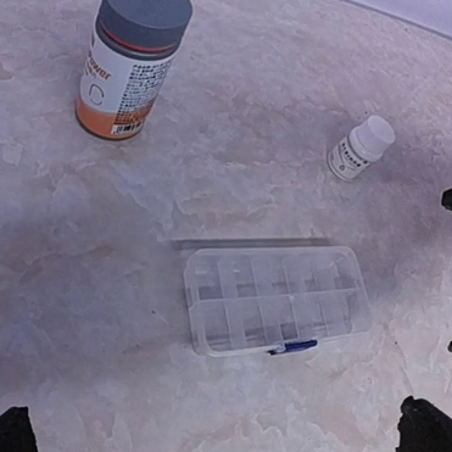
[request] Would cropping away the left half of the photo leave the lid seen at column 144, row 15 in it?
[reply] no
[request] Seen from the camera, to align the gripper with the bottle seen at column 366, row 143, should I move the gripper right or left?
[reply] right
[request] Pulled directly away from the camera, would the bottle seen at column 366, row 143 lead the way ahead of the lid?
[reply] yes
[request] Is the bottle seen at column 366, row 143 most distant from the left or right edge of the photo?
[reply] left
[request] Suppose two copies of the lid slid sideways at the same speed in opposite directions. Which way, right or left, is the one that exits the photo first going?
[reply] left
